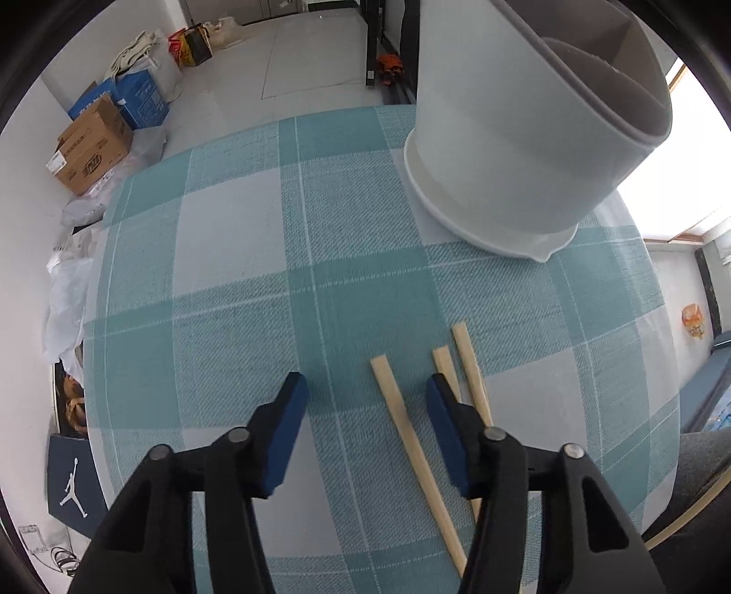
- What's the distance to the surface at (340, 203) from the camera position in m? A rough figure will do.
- Looks like 0.15 metres.
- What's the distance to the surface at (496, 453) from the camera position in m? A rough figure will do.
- Looks like 0.06 metres.
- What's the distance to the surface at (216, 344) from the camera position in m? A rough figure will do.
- Looks like 0.12 metres.
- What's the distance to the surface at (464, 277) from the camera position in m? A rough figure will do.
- Looks like 0.14 metres.
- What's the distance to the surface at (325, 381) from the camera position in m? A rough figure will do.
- Looks like 0.12 metres.
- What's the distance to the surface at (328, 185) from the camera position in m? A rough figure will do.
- Looks like 0.15 metres.
